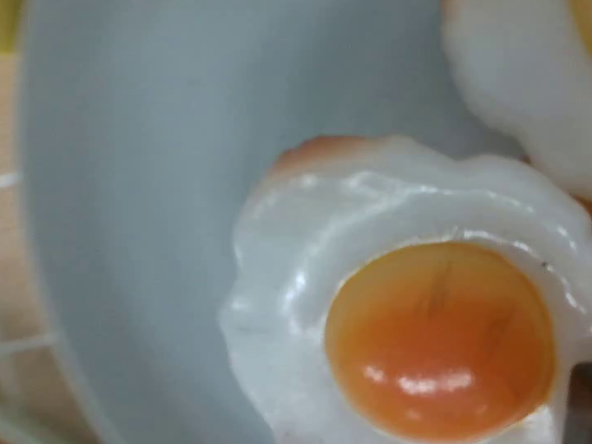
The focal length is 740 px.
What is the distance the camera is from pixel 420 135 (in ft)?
0.480

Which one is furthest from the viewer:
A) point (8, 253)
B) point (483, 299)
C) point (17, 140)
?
point (8, 253)

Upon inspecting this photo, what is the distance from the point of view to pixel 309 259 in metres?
0.120

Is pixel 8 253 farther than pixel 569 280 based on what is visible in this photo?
Yes

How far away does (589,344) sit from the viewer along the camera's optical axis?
0.363 feet

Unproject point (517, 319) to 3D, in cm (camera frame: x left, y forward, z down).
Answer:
(-3.3, 11.0, 1.5)

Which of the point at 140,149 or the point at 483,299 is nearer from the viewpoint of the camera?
the point at 483,299

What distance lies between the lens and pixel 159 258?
170 mm

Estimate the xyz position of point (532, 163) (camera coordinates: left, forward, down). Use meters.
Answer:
(-0.043, 0.133, -0.011)

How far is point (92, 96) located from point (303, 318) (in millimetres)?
72

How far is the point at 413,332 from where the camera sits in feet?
0.365

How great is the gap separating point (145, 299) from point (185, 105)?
45mm

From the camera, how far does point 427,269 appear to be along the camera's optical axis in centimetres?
11.4

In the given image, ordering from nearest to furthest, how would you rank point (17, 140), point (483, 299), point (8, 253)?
point (483, 299), point (17, 140), point (8, 253)

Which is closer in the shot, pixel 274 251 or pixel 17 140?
pixel 274 251

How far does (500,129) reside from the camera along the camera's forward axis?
0.444 ft

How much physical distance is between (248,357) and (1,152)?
3.72 inches

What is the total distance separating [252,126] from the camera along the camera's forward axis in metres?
0.159

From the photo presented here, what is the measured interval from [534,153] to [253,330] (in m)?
0.059

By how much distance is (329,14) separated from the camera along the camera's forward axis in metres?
0.149

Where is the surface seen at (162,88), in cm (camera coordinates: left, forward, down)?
(2.9, 16.2, -2.9)

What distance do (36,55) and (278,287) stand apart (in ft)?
0.234
